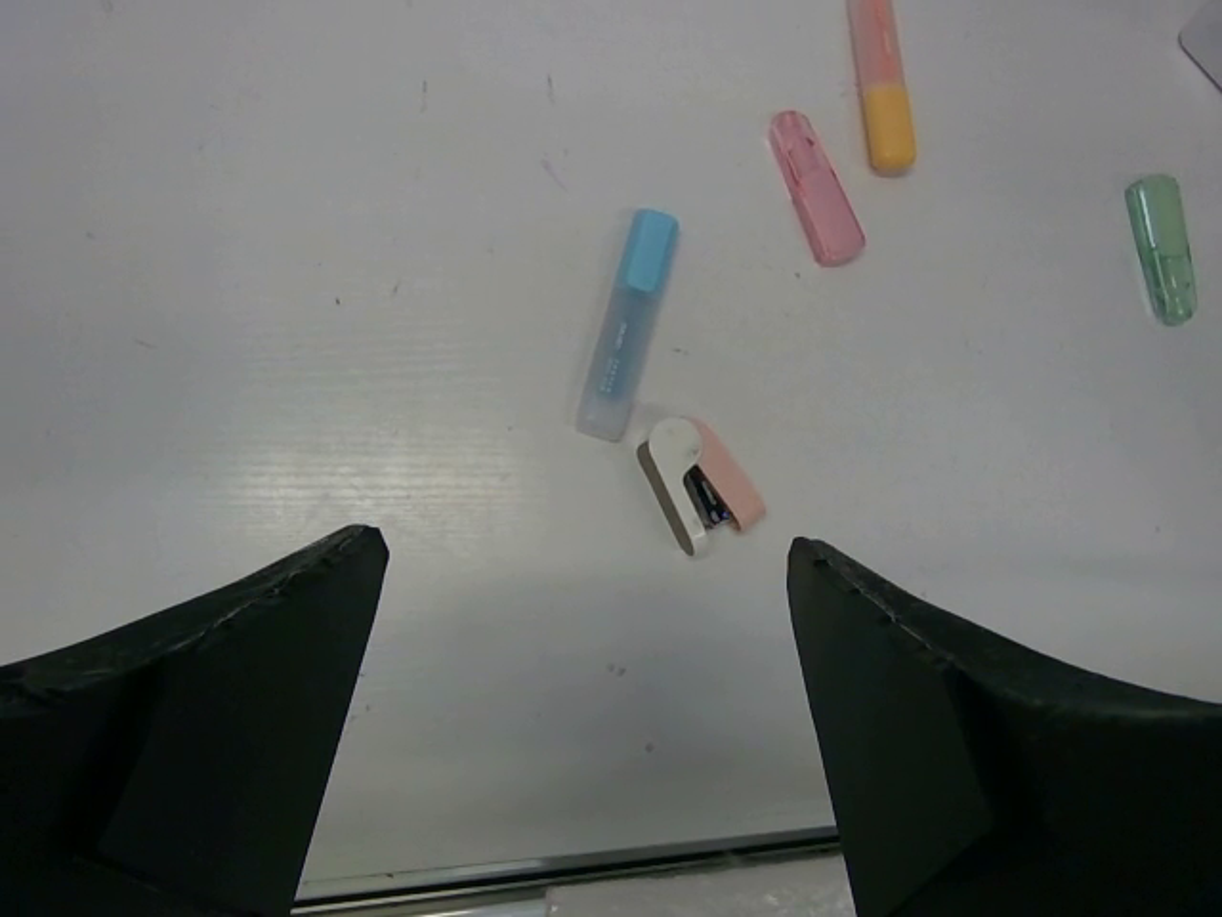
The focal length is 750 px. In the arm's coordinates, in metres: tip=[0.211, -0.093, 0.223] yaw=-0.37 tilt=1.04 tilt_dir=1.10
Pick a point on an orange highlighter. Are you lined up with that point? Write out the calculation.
Orange highlighter: at (875, 90)
Where the gripper would land if lowered vertically: (521, 566)
Offset right in the image ≈ 0.179 m
Offset up in the image ≈ 0.253 m
Image right, in the arm's axes = (cos(yaw), sin(yaw)) = (cos(-0.37), sin(-0.37)) = (0.932, -0.362)
Image up, in the arm's axes = (-sin(yaw), cos(yaw)) = (0.362, 0.932)
Move = offset right × image right + offset up × image up = 0.179 × (0.932, -0.362) + 0.253 × (0.362, 0.932) = (0.258, 0.171) m
Goal = tip + move = (0.211, -0.093) + (0.258, 0.171) = (0.469, 0.078) m
Distance to move = √(0.258² + 0.171²) = 0.310 m
Lined up (within 0.02 m)? 0.310 ≥ 0.02, so no
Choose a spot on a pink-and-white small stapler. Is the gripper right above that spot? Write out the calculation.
Pink-and-white small stapler: at (701, 488)
Where the gripper would land if lowered vertically: (521, 566)
Offset right in the image ≈ 0.081 m
Offset up in the image ≈ 0.037 m
Image right, in the arm's axes = (cos(yaw), sin(yaw)) = (cos(-0.37), sin(-0.37)) = (0.932, -0.362)
Image up, in the arm's axes = (-sin(yaw), cos(yaw)) = (0.362, 0.932)
Move = offset right × image right + offset up × image up = 0.081 × (0.932, -0.362) + 0.037 × (0.362, 0.932) = (0.089, 0.005) m
Goal = tip + move = (0.211, -0.093) + (0.089, 0.005) = (0.300, -0.088) m
Distance to move = √(0.089² + 0.005²) = 0.089 m
Lined up (within 0.02 m)? 0.089 ≥ 0.02, so no
